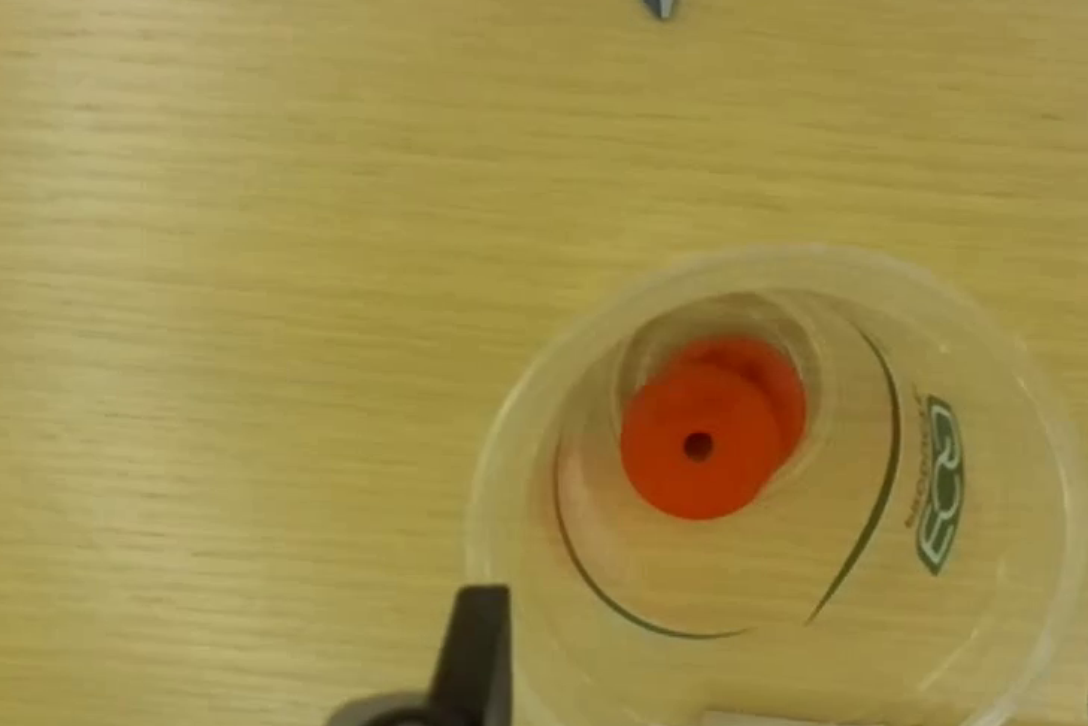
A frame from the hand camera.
Q1. Can I get the width of the small red-orange round disc @ [699, 444]?
A1. 3.6 cm or so.

